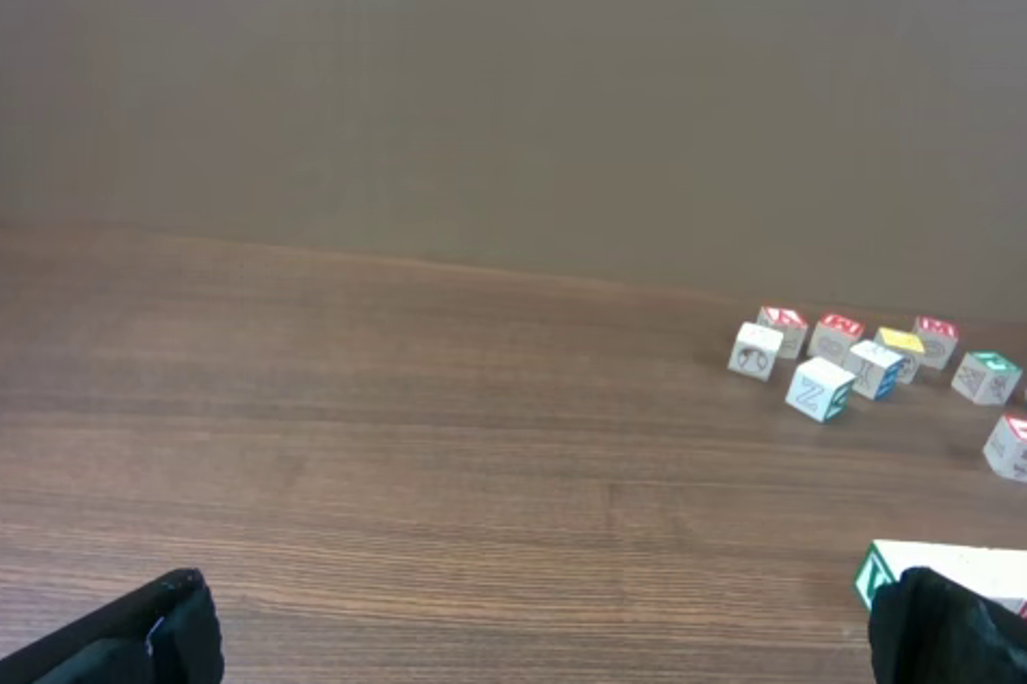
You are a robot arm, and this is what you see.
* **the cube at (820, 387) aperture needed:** 0.04 m
